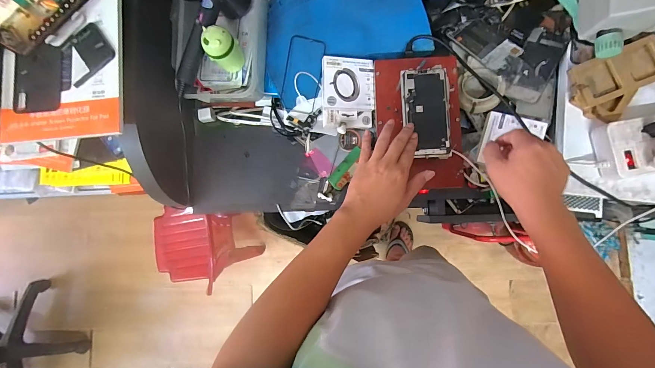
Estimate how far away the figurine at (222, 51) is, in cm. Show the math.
Opposite edges: (203, 28), (242, 68)
Actual span across the view ~ 10.4 cm
Apparent span = sqrt((242 - 203)**2 + (68 - 28)**2) = 56 px
Focal length ~ 300 px
Distance from the camera = focal length * actual span / apparent span = 300 * 10.4 / 56 = 55.7 cm
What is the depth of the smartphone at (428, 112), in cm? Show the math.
Opposite edges: (423, 69), (428, 157)
Actual span across the view ~ 15.6 cm
Apparent span = sqrt((428 - 423)**2 + (157 - 69)**2) = 88 px
Distance from the camera = focal length * actual span / apparent span = 300 * 15.6 / 88 = 53.2 cm
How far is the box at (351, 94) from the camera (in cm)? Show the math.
Opposite edges: (342, 57), (342, 133)
Actual span across the view ~ 15.8 cm
Apparent span = 133 - 57 = 76 px
Distance from the camera = focal length * actual span / apparent span = 300 * 15.8 / 76 = 62.4 cm
